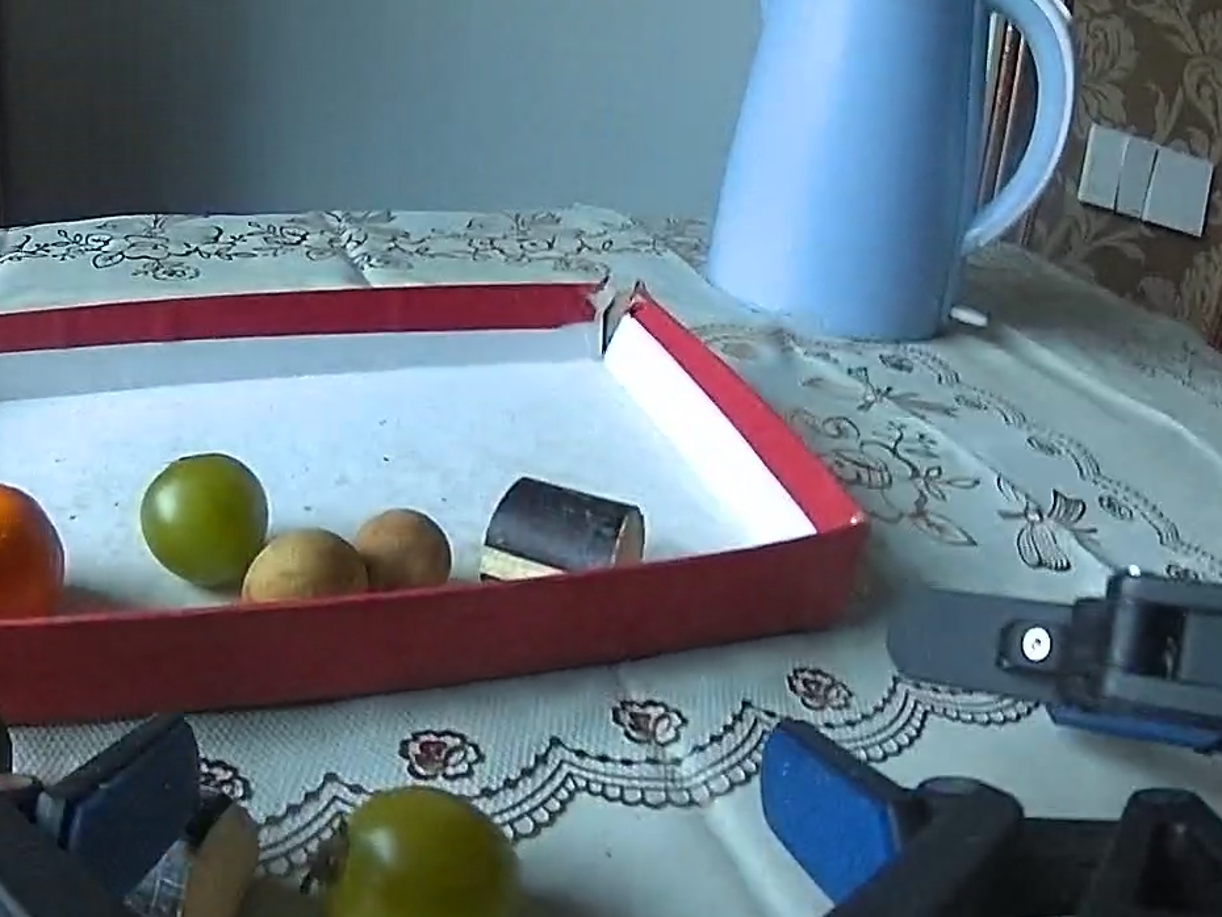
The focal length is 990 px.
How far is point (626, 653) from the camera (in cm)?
24.9
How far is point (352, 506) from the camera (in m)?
0.30
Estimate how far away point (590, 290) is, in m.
0.41
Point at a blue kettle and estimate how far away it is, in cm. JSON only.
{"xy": [849, 216], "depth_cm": 49.6}
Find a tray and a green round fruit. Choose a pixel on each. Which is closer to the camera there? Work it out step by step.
Tray: pixel (432, 393), depth ≈ 37.4 cm
Green round fruit: pixel (206, 506), depth ≈ 24.8 cm
Depths: 24.8 < 37.4
Closer: green round fruit
